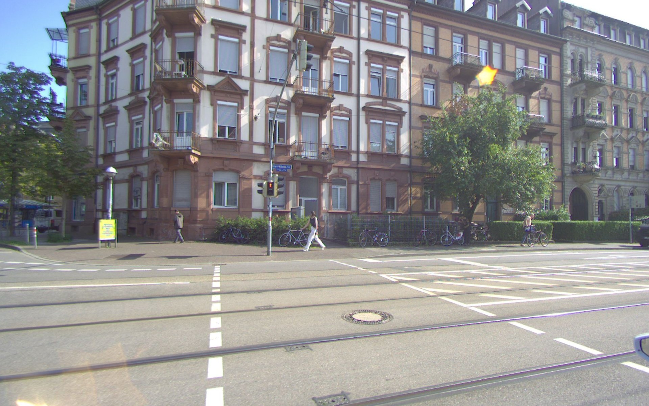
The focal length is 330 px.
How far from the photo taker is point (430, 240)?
1761 centimetres

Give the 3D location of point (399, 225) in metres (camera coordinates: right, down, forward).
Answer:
(3.84, 1.04, 17.66)

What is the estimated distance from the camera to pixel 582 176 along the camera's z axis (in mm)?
27813

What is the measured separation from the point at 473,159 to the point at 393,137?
5316 mm

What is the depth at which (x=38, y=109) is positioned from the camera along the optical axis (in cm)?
2359

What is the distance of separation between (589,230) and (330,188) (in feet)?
54.1

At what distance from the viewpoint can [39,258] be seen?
36.3 feet

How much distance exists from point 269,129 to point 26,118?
16803 millimetres

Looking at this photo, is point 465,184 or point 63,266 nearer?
point 63,266

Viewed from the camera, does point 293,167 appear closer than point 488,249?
No

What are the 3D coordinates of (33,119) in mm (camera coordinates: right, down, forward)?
(-20481, -5750, 23263)

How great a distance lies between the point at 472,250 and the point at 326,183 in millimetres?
9560

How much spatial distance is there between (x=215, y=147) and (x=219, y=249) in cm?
697

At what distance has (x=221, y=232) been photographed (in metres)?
17.5

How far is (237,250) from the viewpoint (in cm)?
1360

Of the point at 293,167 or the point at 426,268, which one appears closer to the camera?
the point at 426,268

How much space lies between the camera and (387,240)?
55.9 ft

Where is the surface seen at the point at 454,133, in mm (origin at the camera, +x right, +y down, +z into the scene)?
(6901, -3754, 17950)

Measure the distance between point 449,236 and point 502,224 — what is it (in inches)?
161

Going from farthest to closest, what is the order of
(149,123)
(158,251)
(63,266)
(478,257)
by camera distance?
(149,123), (158,251), (478,257), (63,266)

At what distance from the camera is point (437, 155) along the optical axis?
18.3 m

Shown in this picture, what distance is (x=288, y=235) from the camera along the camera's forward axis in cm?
1623

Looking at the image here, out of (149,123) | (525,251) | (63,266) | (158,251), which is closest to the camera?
(63,266)
